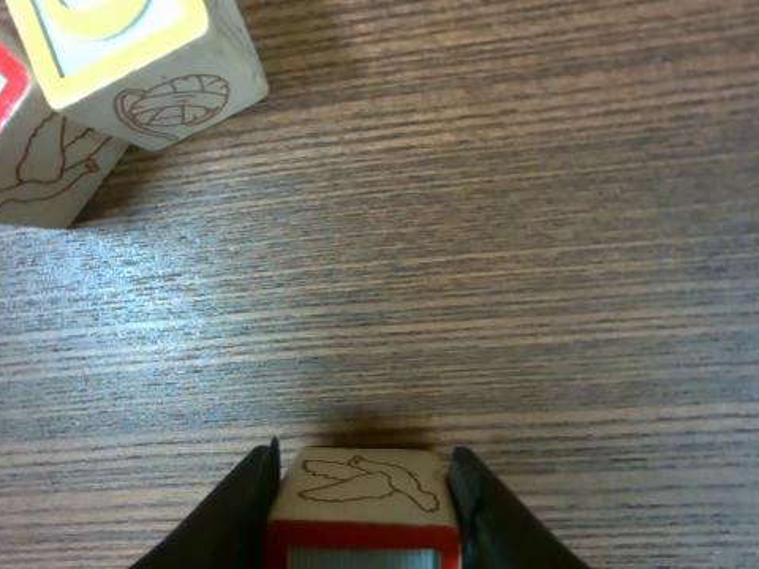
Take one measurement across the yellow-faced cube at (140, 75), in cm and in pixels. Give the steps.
Actual size ≈ 3.7 cm
Edge pixels: (37, 75), (263, 75)
Size in pixels = 263 − 37 = 226 px
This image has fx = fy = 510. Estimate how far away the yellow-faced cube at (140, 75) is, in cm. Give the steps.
Depth = focal length × actual size ÷ size in pixels = 510 × 3.7 ÷ 226 = 8.3 cm
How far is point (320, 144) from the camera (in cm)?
10.6
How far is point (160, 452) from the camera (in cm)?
11.3
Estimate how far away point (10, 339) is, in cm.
11.6
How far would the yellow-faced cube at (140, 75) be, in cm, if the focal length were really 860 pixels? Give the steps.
Depth = focal length × actual size ÷ size in pixels = 860 × 3.7 ÷ 226 = 14.1 cm
